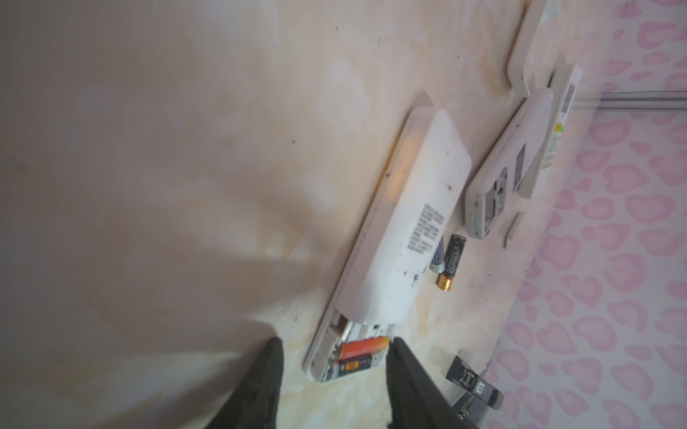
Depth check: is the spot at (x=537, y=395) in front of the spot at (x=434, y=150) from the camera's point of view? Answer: no
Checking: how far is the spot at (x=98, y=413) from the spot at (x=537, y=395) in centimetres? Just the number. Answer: 89.5
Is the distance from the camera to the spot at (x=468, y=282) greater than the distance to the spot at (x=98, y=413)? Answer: yes
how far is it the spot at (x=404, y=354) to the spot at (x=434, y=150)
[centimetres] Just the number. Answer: 7.7
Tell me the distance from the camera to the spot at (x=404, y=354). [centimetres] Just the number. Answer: 8.1
